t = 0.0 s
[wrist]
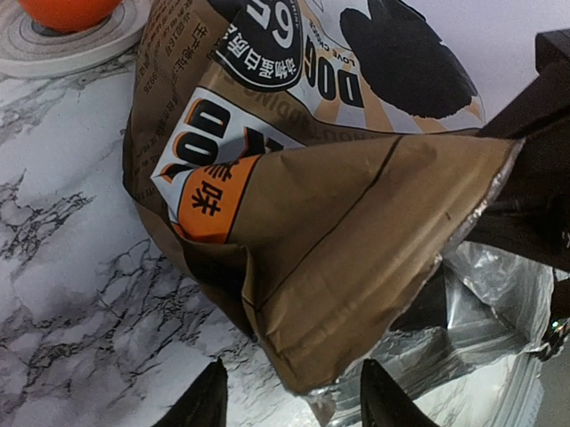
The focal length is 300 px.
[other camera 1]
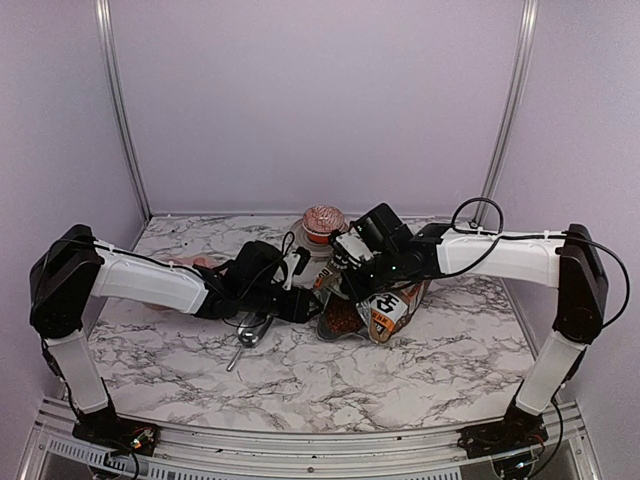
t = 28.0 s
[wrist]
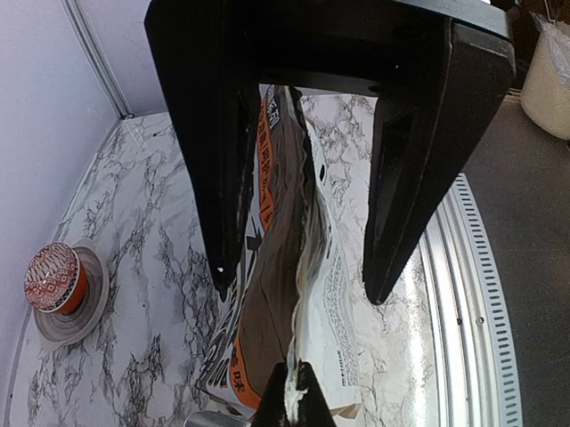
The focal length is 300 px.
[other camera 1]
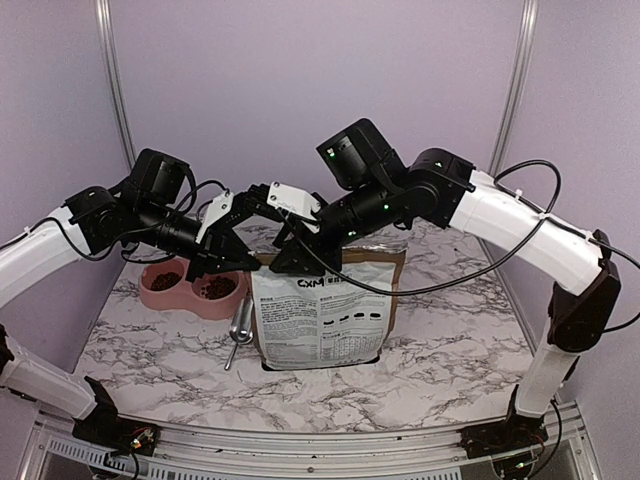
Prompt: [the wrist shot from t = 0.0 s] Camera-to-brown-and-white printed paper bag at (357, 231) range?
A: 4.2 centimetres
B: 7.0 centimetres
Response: B

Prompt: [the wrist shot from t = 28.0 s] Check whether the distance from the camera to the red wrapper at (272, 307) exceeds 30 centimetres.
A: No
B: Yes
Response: A

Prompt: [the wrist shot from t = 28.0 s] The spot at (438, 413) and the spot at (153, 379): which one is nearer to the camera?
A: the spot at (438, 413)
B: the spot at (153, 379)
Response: A

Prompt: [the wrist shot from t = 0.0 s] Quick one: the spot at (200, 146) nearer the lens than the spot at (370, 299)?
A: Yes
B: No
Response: B

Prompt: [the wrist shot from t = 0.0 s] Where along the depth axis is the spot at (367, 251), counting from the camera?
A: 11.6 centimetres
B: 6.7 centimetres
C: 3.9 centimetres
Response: B

